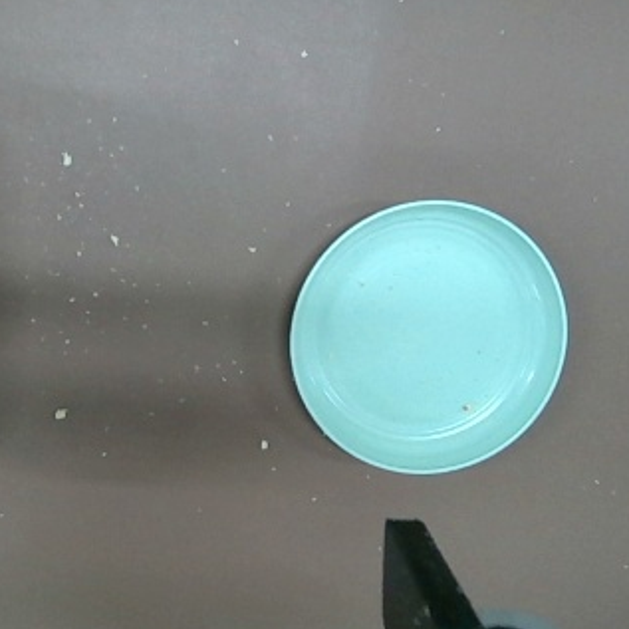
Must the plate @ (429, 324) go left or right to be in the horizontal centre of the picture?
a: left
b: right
a
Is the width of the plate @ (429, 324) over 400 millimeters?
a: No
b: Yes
a
